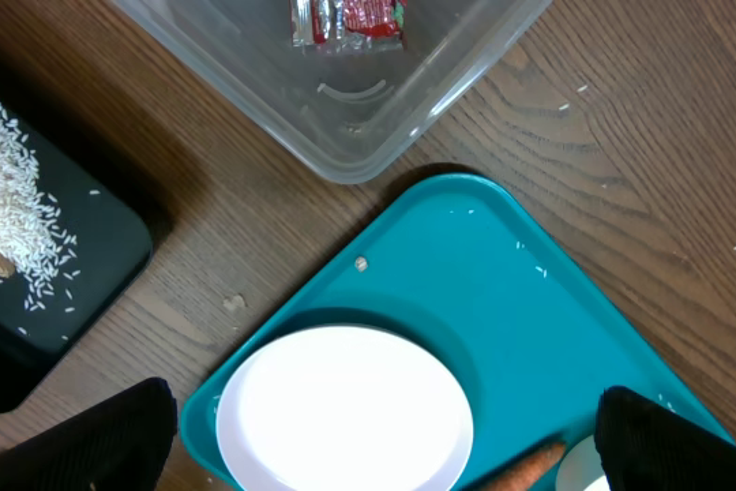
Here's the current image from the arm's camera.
Operator: Give me the range from the camera to the black tray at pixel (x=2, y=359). Reply in plain English.
Robot: The z-distance from the camera to the black tray is 315 millimeters.
Operator: How far should the hand move laterally to line up with the black tray? Reply in plain English.
Robot: The left-right offset of the black tray with respect to the end effector is 277 millimeters left.
